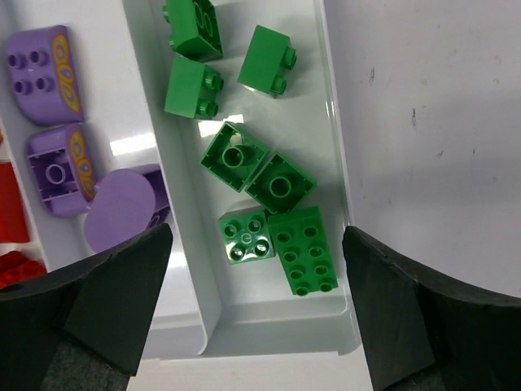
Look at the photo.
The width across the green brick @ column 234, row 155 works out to 1.2 in.
